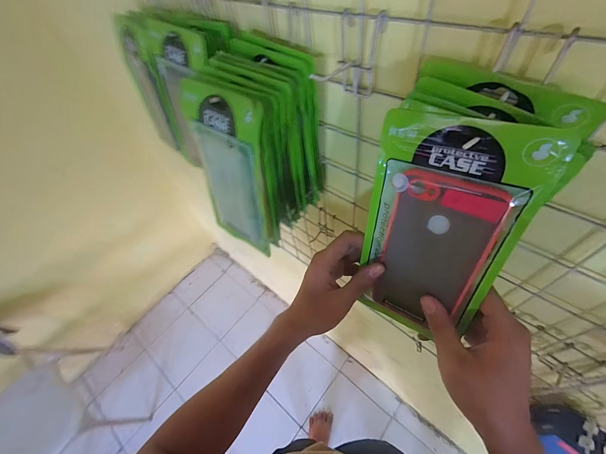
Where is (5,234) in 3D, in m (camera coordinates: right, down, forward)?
(-0.730, 0.018, 0.645)

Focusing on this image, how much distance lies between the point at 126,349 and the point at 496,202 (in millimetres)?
1743

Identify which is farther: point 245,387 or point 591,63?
point 245,387

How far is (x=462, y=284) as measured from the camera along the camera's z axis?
224 mm

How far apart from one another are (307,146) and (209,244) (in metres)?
1.54

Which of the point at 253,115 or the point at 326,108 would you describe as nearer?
the point at 253,115

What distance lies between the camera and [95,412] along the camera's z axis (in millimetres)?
1239

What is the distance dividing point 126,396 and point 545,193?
1.79m

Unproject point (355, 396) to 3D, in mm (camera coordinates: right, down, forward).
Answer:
(251, 818, 1265)

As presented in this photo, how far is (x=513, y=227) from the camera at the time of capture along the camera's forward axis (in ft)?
0.61

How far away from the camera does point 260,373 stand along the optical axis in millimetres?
319

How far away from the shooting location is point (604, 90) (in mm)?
159

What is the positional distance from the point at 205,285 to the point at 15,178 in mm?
1150

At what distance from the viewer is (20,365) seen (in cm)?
95.1

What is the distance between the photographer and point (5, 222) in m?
0.62

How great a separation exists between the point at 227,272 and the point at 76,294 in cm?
72.2

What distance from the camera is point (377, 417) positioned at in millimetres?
1210

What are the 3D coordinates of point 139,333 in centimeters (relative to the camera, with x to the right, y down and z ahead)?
(-89.8, 58.7, 144.2)

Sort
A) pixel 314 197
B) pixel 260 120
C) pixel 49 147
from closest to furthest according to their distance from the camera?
pixel 260 120 → pixel 314 197 → pixel 49 147

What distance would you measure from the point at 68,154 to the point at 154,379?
47.00 inches

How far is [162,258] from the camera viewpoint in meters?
1.48

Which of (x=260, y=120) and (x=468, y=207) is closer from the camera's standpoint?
(x=468, y=207)

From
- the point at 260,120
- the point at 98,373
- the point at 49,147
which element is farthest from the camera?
the point at 98,373
